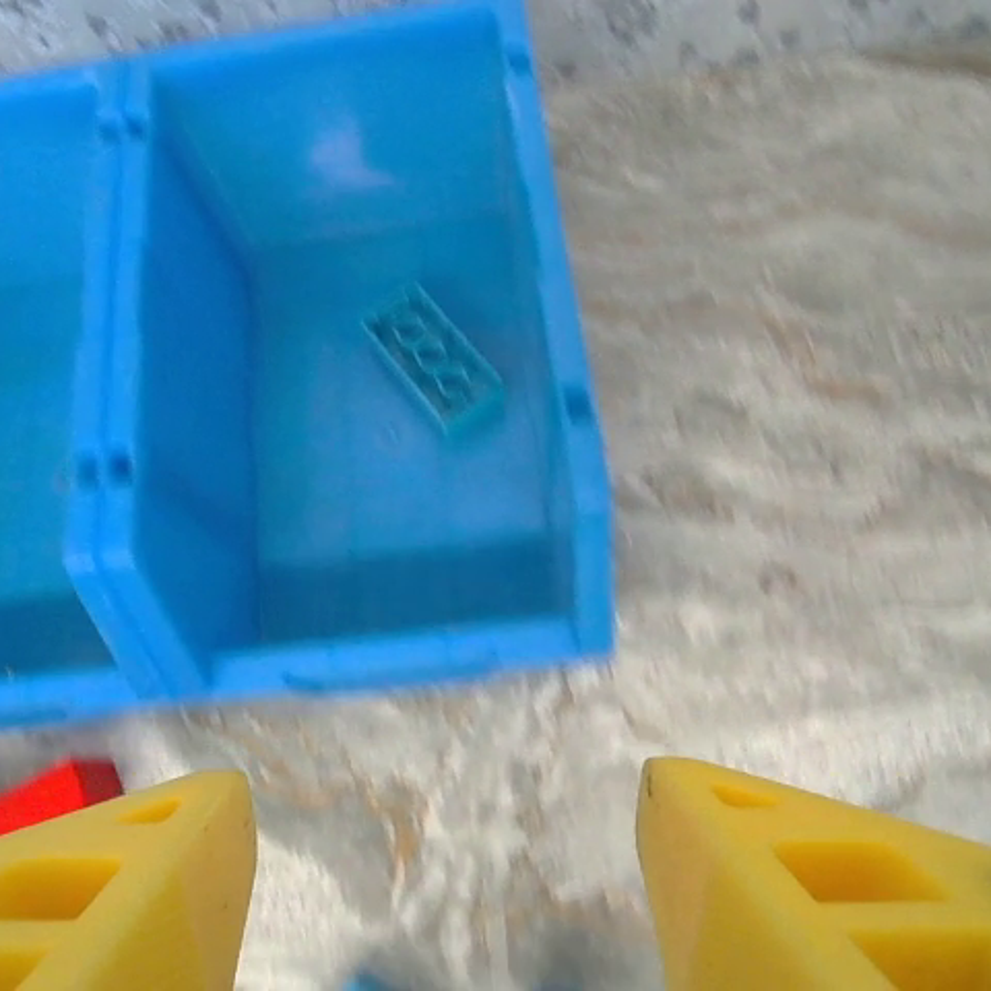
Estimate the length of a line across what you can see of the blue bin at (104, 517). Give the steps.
Real span: about 24.1 cm
Opposite edges: (131, 59), (201, 699)
Span in pixels = sqrt((201 - 131)^2 + (699 - 59)^2) = 644 px
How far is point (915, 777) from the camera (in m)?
0.295
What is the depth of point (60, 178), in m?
0.344
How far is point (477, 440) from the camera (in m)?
0.354
